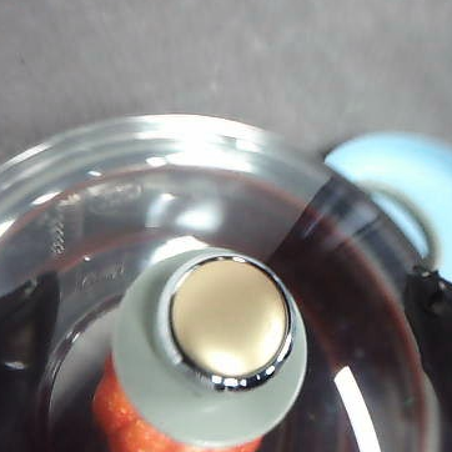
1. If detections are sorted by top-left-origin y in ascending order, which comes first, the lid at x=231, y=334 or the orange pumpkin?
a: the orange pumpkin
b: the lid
b
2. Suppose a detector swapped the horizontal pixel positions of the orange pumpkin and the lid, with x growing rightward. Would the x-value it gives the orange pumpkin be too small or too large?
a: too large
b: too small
a
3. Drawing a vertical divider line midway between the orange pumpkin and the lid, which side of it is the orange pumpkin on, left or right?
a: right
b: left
b
